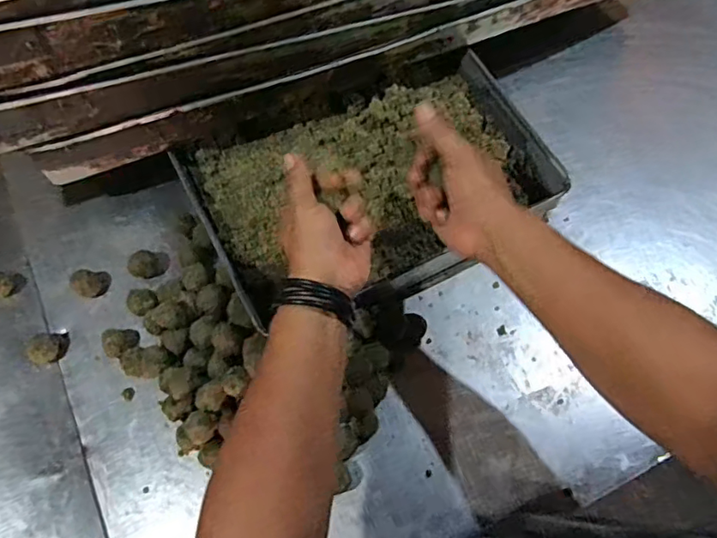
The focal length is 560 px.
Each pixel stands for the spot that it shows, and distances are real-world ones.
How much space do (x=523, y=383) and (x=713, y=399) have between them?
230mm

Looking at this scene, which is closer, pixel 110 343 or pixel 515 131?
pixel 110 343

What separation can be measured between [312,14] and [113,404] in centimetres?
44.2

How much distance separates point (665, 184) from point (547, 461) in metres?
0.36

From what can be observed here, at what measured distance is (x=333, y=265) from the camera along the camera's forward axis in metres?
0.42

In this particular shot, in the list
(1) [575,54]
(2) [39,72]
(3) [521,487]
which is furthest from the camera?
(1) [575,54]

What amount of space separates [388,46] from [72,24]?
312mm

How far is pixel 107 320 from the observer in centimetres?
61.5

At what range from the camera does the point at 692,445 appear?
0.35m

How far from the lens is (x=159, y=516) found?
0.53 m

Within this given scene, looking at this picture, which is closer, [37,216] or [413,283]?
[413,283]

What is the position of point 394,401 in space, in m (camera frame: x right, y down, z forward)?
(0.037, 0.133, 0.559)

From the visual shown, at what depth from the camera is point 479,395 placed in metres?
0.57

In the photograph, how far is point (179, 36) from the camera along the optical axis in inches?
19.47

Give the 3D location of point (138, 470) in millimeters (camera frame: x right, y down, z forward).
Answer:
(-217, 199, 549)

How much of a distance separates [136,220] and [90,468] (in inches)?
11.01

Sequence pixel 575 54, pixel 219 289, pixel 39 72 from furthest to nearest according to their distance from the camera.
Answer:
pixel 575 54
pixel 219 289
pixel 39 72

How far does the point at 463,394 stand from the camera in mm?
567

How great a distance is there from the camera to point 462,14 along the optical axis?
2.005 ft

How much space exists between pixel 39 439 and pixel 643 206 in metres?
0.70

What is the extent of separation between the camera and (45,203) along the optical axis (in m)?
0.68

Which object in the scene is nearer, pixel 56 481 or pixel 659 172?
pixel 56 481

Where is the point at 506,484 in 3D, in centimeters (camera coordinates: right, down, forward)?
(14.2, 20.7, 53.5)
